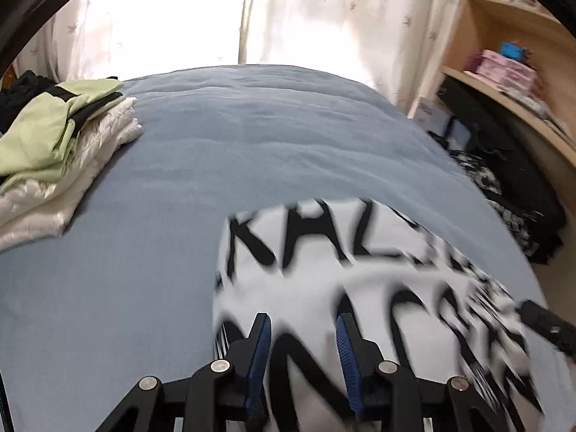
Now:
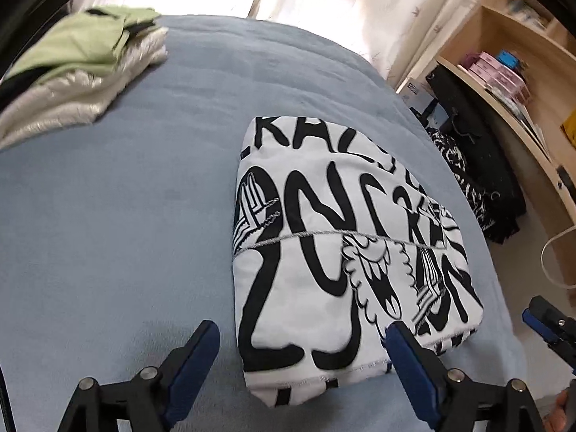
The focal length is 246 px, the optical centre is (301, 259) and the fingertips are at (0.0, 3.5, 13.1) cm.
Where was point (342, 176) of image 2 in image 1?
[359, 310]
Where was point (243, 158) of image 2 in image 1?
[216, 295]
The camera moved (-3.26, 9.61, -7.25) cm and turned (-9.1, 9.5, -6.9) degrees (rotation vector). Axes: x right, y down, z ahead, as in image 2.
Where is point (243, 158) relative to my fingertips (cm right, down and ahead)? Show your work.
Same point in image 1: (216, 295)
Lens distortion: too large to triangulate
Depth by eye ≈ 24.7 cm
Right of the camera ≈ -6.3 cm
Down from the camera ≈ -11.0 cm
From the fingertips = (right, down, depth) - fingertips = (-6.3, -11.0, 24.7) - (0.0, 3.5, 13.1) = (-6.3, -14.5, 11.6) cm
Between the fingers? no
